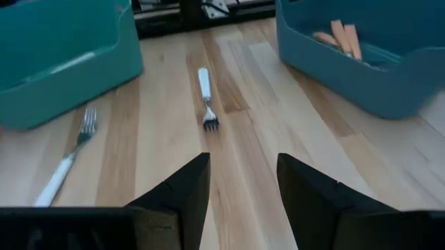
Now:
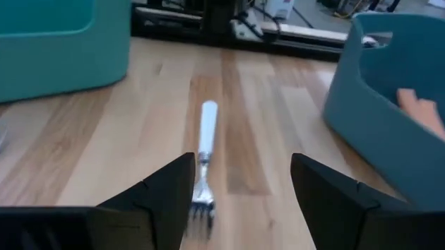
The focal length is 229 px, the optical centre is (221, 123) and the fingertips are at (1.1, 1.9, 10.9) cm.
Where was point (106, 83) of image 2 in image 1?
[134, 76]
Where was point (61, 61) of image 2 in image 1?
[108, 68]
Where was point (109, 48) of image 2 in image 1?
[131, 52]
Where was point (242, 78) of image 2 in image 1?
[220, 46]
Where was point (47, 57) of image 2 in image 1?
[100, 68]
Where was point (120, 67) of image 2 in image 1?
[139, 63]
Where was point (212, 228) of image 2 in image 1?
[220, 130]
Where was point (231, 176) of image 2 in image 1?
[225, 105]
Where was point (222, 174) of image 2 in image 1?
[220, 106]
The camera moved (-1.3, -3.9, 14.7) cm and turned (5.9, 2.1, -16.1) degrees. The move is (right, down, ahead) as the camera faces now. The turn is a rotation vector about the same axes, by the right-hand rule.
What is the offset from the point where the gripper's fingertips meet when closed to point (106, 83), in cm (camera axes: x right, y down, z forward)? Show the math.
Match in image 1: (134, 76)
Lens distortion: small
Corrected for the turn = (134, 76) rotated by (-5.9, -2.1, 16.1) degrees = (139, 76)
Shift in x = 139 - 106 = 33 px
Pixels from centre = 139 - 221 = -82 px
Depth = (focal length * move right - pixels from centre * move ahead) / shift = (229 * (-1.3) - (-82) * 14.7) / 33 = (-297.7 - (-1205.4)) / 33 = 907.7 / 33 = 27.5 cm
Right of the camera = (x - centre x) * depth / focal length = (106 - 221) * 27.5 / 229 = -13.8 cm
Down from the camera = (y - centre y) * depth / focal length = (83 - 123) * 27.5 / 229 = -4.8 cm
From the fingertips = (right, down, depth) - fingertips = (-13.8, -4.8, 27.5) - (1.1, 1.9, 10.9) = (-14.9, -6.7, 16.6) cm
Between the fingers? no
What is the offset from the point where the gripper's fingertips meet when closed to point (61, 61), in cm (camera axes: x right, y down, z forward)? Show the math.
Match in image 1: (108, 68)
Lens distortion: small
Corrected for the turn = (108, 68) rotated by (-5.9, -2.1, 16.1) degrees = (117, 62)
Shift in x = 117 - 61 = 56 px
Pixels from centre = 117 - 221 = -104 px
Depth = (focal length * move right - pixels from centre * move ahead) / shift = (229 * (-1.3) - (-104) * 14.7) / 56 = (-297.7 - (-1528.8)) / 56 = 1231.1 / 56 = 22.0 cm
Right of the camera ~ -15.6 cm
Down from the camera ~ -6.1 cm
From the fingertips = (right, down, depth) - fingertips = (-15.6, -6.1, 22.0) - (1.1, 1.9, 10.9) = (-16.7, -8.0, 11.1) cm
Between the fingers? no
